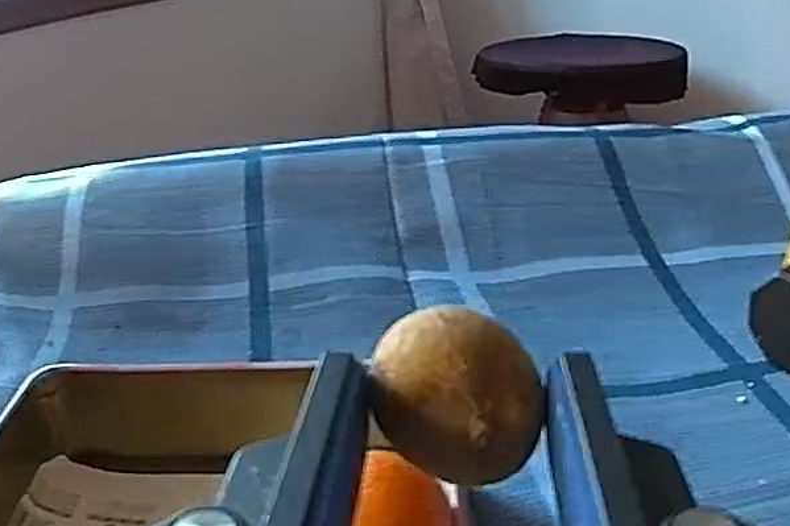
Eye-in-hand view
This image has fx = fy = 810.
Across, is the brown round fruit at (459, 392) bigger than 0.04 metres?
no
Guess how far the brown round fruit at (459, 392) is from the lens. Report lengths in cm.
approx. 11.2 centimetres
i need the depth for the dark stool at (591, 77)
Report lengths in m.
approx. 2.091 metres
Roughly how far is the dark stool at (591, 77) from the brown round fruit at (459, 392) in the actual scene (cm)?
approx. 203.2 centimetres
